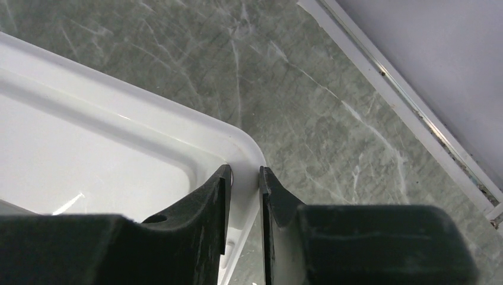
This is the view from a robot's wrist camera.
Question: Is the white lid to your left, gripper-wise? (yes/no)
Answer: yes

Question: Depth to the white lid, please. Answer in centimetres. Round it. Just the number.
Answer: 15

